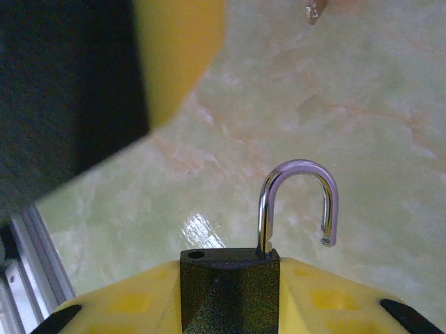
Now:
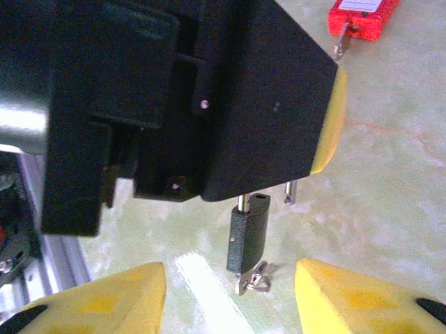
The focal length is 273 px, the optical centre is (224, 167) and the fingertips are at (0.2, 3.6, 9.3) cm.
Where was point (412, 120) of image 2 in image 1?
[400, 99]
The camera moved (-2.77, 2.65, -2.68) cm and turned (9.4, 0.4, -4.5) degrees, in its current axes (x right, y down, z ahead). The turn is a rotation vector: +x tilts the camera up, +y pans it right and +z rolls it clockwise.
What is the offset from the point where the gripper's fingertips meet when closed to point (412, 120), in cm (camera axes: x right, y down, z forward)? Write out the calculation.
In image 1: (400, 99)
Lens distortion: small
Corrected for the turn = (400, 99) rotated by (-9.4, -0.4, 4.5) degrees = (396, 159)
Shift in y = 159 - 120 = 39 px
Pixels from centre = 159 - 167 = -8 px
Depth = (focal length * move down - pixels from centre * move ahead) / shift = (273 * 2.65 - (-8) * (-2.68)) / 39 = (723.45 - 21.44) / 39 = 702.01 / 39 = 18.0 cm
Right of the camera: about 12.6 cm
Down from the camera: about -3.1 cm
From the fingertips = (right, down, depth) - fingertips = (12.6, -3.1, 18.0) - (0.2, 3.6, 9.3) = (12.4, -6.7, 8.7) cm
Would closing now pinch that exact spot? no
